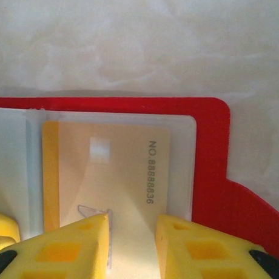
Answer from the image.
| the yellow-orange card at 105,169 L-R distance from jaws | Left by 1.1 centimeters. |
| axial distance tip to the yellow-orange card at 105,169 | 1.1 centimeters. |
